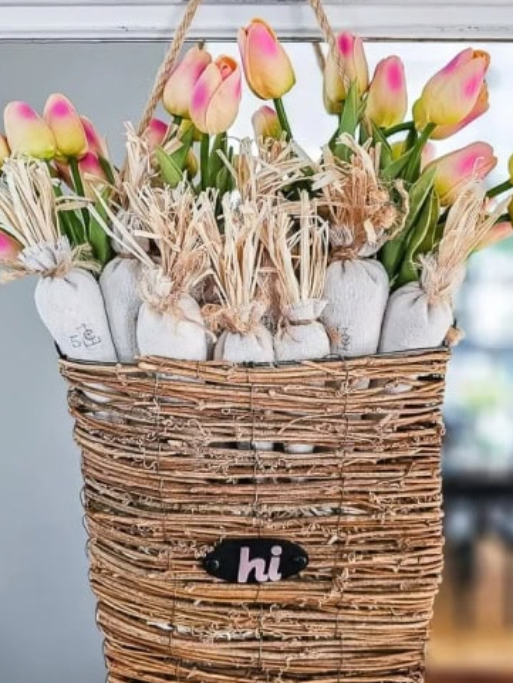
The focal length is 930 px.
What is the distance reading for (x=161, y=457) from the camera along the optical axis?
2.16 feet

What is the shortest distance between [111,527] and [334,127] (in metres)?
0.41

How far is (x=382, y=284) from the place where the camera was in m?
0.65

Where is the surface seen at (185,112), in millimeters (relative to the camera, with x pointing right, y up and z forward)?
(-53, 172, 698)

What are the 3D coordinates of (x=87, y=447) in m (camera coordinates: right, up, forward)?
(-0.13, -0.08, 0.70)

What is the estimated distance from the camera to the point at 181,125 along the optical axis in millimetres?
715

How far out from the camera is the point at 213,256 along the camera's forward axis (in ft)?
2.03

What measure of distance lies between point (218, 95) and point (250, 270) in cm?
14

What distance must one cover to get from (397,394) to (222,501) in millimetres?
146

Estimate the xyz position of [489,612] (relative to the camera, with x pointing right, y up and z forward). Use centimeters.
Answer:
(23, -26, 89)

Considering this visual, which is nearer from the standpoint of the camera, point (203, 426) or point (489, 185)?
point (203, 426)

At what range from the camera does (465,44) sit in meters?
0.84

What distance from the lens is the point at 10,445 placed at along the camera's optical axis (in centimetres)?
90

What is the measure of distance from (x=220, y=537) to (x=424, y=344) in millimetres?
202

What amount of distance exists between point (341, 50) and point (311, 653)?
0.46 metres

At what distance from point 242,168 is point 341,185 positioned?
82 mm

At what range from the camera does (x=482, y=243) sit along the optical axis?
0.68 metres

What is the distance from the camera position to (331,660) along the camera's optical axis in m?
0.69

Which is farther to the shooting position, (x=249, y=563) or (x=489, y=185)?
(x=489, y=185)

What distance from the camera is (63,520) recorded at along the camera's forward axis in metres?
0.90

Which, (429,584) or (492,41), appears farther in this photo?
(492,41)
